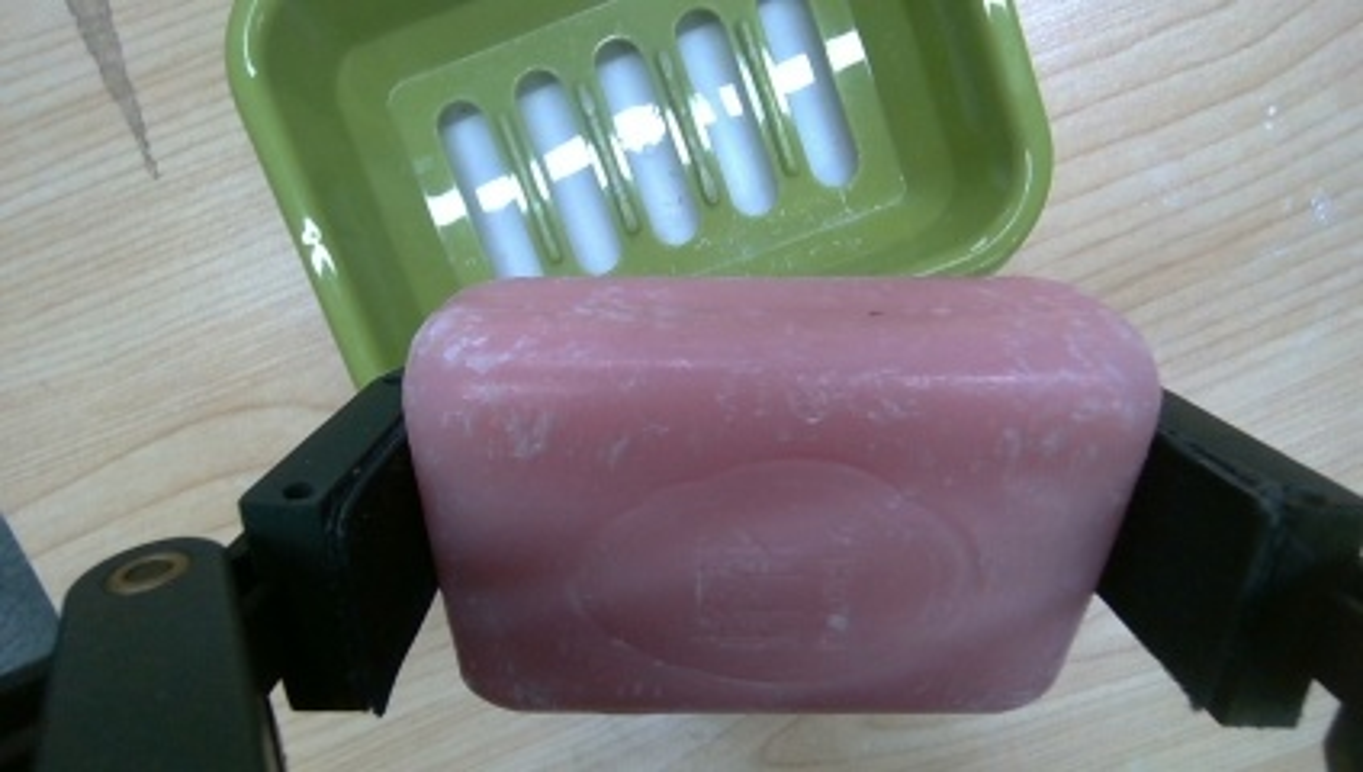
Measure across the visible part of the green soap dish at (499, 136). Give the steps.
Physical size ≈ 13.1 cm
Edge pixels: (274, 191), (1046, 191)
Size in the image = 1046 - 274 = 772 px
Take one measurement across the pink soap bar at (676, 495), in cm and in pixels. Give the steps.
Physical size ≈ 7.4 cm
Edge pixels: (425, 495), (1126, 495)
Size in the image = 1126 - 425 = 701 px
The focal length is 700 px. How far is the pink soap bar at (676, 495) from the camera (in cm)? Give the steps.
Depth = focal length · physical size / size in the image = 700 · 7.4 / 701 = 7.4 cm
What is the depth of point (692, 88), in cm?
14.4
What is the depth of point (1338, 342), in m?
0.161
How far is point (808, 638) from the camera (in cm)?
7.8
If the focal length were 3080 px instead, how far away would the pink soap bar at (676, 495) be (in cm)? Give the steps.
Depth = focal length · physical size / size in the image = 3080 · 7.4 / 701 = 32.5 cm
